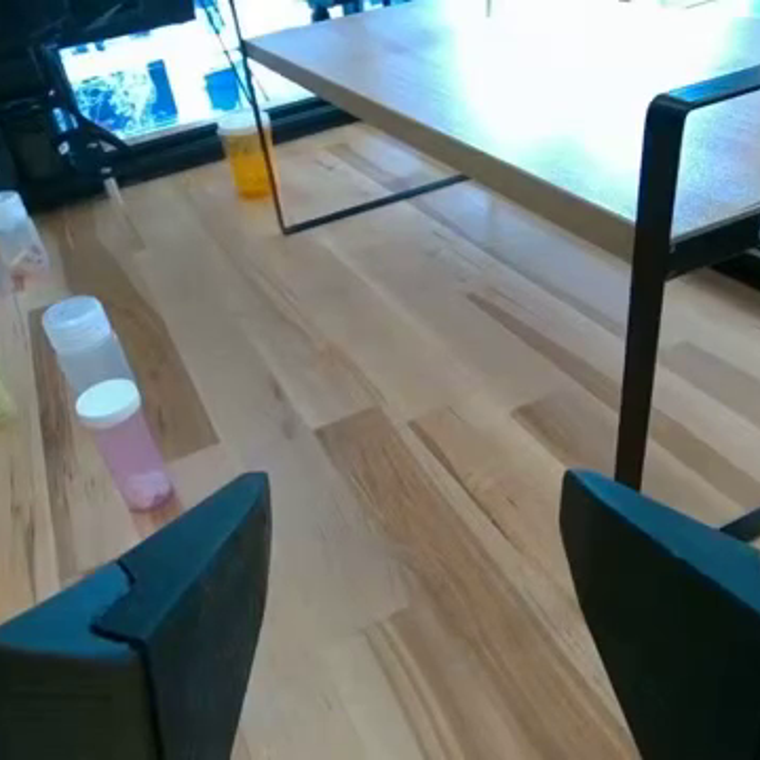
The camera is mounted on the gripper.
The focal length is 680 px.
Side to side, the width of the pink bottle is about 0.9 in.
